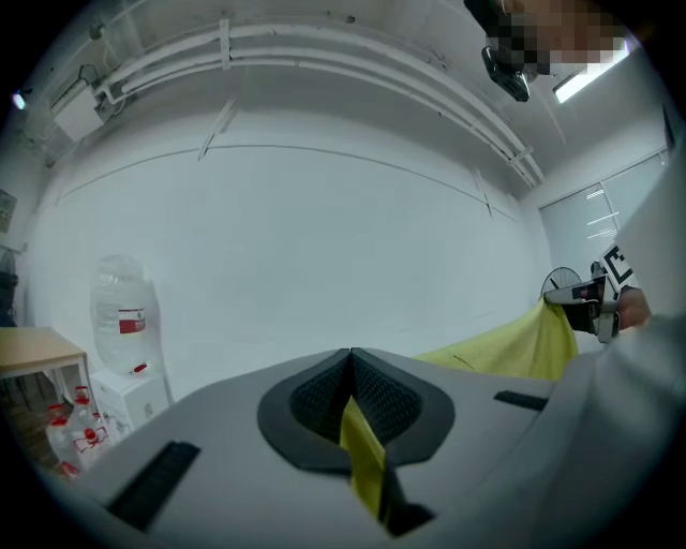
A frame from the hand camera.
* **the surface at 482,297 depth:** 105 centimeters.
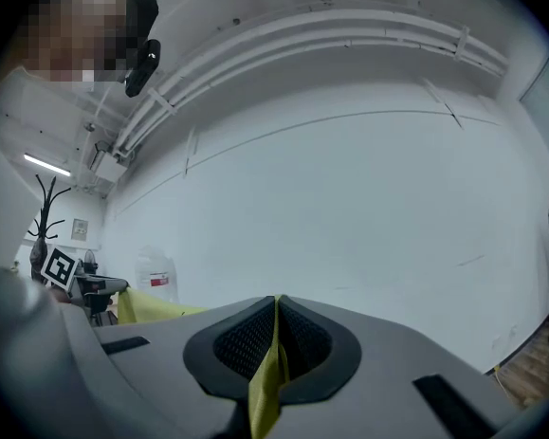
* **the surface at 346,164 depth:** 74 centimeters.
